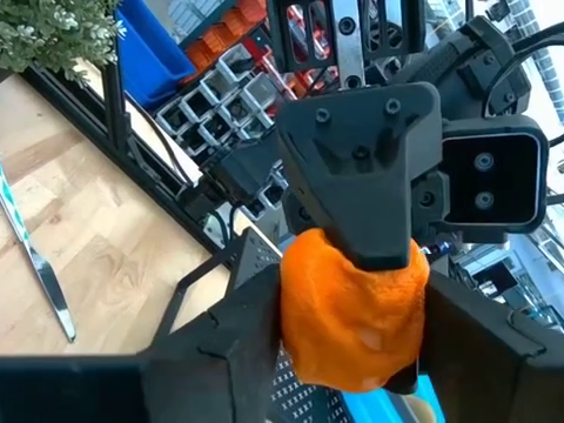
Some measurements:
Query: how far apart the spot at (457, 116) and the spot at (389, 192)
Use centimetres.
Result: 13.7 centimetres
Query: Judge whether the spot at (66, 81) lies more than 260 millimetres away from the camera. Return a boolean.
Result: True
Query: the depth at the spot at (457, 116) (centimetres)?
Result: 21.1 centimetres
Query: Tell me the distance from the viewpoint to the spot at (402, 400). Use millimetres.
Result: 358 millimetres
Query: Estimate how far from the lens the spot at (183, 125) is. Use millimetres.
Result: 2166 millimetres
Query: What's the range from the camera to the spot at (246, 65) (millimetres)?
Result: 2087 millimetres
